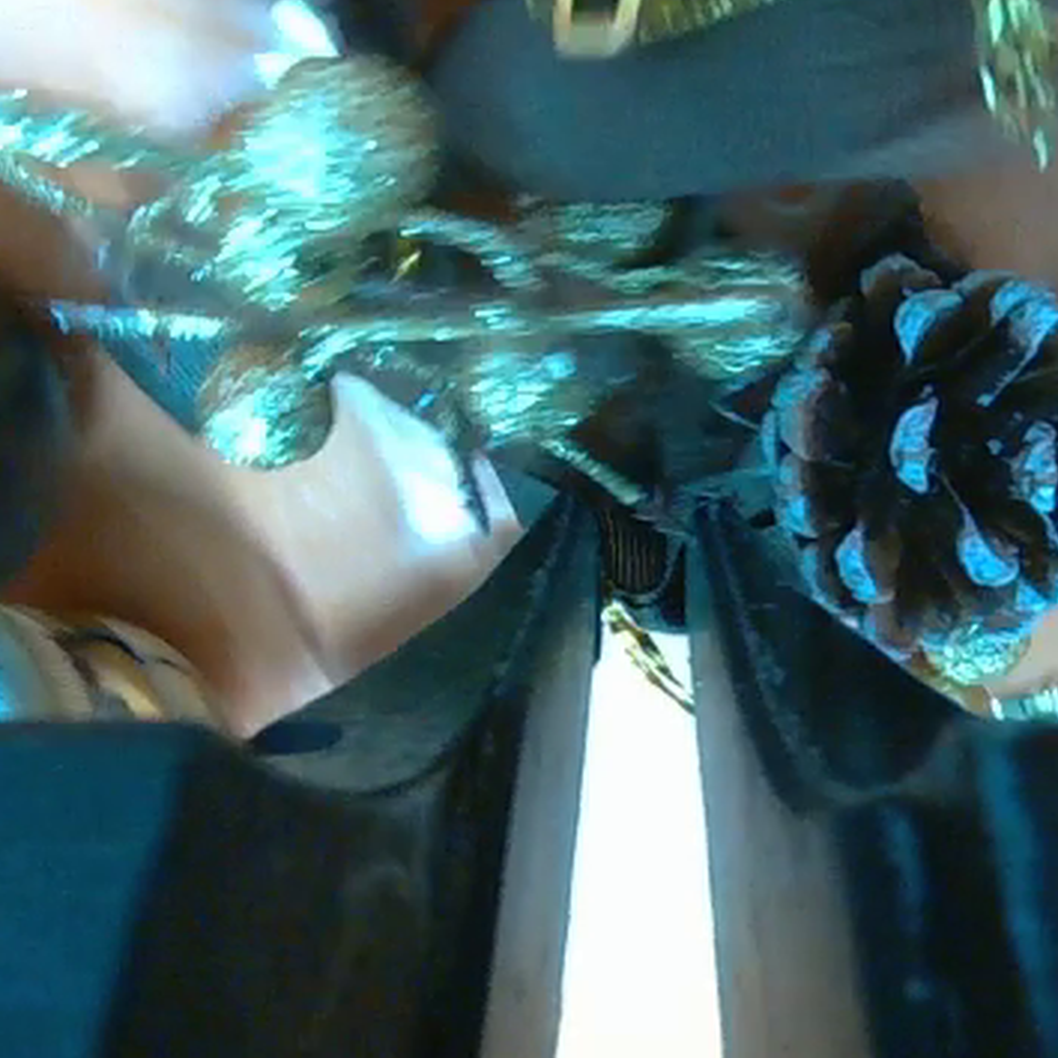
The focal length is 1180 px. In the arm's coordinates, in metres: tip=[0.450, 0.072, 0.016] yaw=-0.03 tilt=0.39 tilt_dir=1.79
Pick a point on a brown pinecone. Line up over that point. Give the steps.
Brown pinecone: pixel (957, 431)
Going straight down, the gripper lands at: (634, 529)
Error right in the picture ≈ 0.034 m
Error up in the picture ≈ 0.029 m
Picture right, in the arm's axes = (cos(yaw), sin(yaw)) = (cos(-0.03), sin(-0.03)) = (1.000, -0.030)
Picture up, in the arm's axes = (-sin(yaw), cos(yaw)) = (0.030, 1.000)
Move = error right × picture right + error up × picture up = 0.034 × (1.000, -0.030) + 0.029 × (0.030, 1.000) = (0.035, 0.028) m
New position = tip + move = (0.450, 0.072) + (0.035, 0.028) = (0.485, 0.100) m
Distance to move = √(0.035² + 0.028²) = 0.045 m
Already lined up (within 0.02 m)? 0.045 ≥ 0.02, so no
